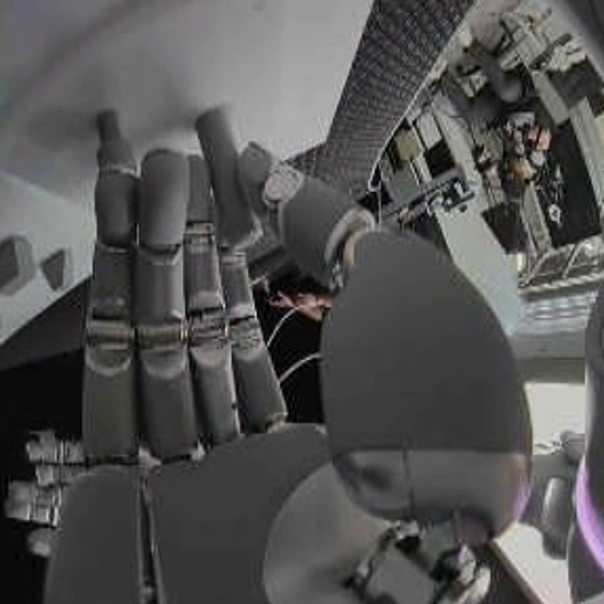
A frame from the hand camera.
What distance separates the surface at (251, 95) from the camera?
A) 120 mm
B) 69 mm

A

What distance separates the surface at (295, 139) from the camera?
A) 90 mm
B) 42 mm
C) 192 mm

C

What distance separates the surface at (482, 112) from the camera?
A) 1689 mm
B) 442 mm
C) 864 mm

A

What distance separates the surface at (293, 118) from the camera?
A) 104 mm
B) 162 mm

B

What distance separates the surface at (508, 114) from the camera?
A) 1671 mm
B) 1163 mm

A

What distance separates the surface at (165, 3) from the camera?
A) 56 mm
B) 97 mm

A

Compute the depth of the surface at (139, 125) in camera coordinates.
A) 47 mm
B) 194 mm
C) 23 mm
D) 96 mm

D

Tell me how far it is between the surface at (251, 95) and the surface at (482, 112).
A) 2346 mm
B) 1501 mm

A

